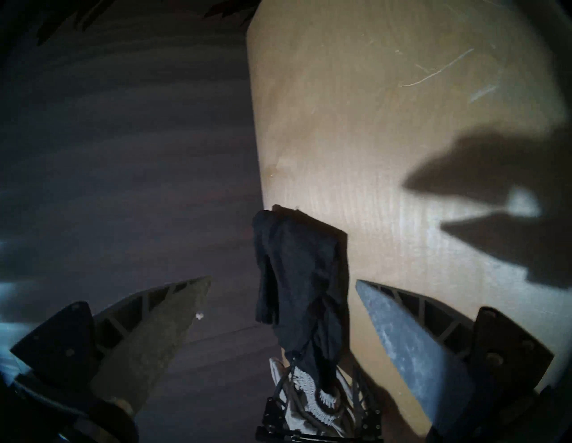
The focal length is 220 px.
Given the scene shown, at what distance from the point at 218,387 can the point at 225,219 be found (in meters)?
0.954

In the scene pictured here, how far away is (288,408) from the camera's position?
0.341m

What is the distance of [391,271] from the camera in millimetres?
197

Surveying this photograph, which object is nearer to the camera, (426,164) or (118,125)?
(426,164)

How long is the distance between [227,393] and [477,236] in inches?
57.91

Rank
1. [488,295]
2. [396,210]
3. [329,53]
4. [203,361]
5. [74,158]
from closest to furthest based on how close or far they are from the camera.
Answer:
[488,295] → [396,210] → [329,53] → [74,158] → [203,361]

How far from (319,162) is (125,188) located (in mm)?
893

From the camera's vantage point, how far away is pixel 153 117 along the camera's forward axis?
0.834 metres

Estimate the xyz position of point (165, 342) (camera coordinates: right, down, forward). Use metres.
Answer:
(-0.041, 0.043, 0.070)

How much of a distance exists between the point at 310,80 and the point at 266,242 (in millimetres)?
249

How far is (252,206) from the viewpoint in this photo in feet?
3.424

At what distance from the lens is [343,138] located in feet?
0.751

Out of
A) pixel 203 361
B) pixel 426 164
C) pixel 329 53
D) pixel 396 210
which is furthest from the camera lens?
pixel 203 361

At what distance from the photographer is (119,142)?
2.619 feet

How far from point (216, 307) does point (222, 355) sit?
11.39 inches

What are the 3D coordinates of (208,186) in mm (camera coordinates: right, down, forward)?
(-330, -152, 956)

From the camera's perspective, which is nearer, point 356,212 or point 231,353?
point 356,212

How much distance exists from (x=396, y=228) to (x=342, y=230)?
79 millimetres

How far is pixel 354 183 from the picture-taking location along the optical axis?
0.743ft

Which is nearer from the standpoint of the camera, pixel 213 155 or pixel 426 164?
pixel 426 164

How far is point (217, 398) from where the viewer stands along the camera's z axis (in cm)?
110.5

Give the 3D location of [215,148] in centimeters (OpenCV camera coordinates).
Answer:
(-29.6, -32.0, 94.2)

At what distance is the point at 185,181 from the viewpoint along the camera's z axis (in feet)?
3.008
